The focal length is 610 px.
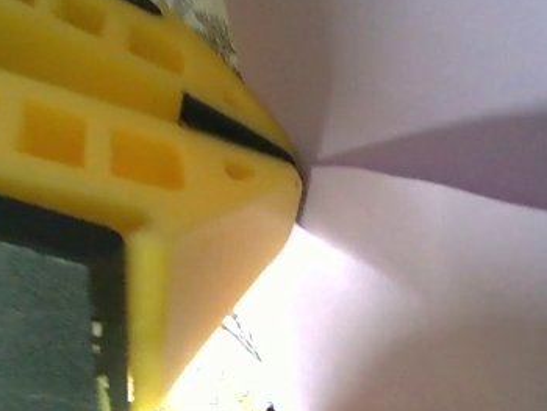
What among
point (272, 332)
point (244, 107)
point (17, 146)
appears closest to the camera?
point (17, 146)

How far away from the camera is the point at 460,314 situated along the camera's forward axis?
82 mm

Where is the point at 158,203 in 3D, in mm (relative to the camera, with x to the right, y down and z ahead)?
(-13, 0, 70)

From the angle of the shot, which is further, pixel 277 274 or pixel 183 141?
pixel 277 274

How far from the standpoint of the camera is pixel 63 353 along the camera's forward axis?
0.226 feet

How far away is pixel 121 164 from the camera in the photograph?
78mm

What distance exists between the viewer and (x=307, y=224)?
0.102 meters

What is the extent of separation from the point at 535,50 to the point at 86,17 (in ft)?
0.212

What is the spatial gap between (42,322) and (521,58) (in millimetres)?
58

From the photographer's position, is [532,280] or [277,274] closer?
[532,280]

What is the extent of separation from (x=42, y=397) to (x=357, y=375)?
5.2 cm

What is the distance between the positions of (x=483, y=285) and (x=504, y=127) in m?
0.021

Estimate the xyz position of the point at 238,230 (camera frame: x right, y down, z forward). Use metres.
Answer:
(-0.005, 0.003, 0.081)

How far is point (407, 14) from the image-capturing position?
7.5 centimetres

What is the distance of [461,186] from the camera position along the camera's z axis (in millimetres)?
76

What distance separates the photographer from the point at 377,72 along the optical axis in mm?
81

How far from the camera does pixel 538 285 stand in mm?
71

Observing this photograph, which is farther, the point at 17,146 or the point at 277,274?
the point at 277,274

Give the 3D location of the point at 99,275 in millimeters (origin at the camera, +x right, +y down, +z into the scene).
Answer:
(-18, 7, 62)

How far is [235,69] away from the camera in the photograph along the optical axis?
10.6 centimetres

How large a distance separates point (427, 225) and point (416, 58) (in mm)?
22

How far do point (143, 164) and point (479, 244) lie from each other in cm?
4.4

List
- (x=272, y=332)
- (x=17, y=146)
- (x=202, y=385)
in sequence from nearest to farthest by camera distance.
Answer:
(x=17, y=146), (x=272, y=332), (x=202, y=385)
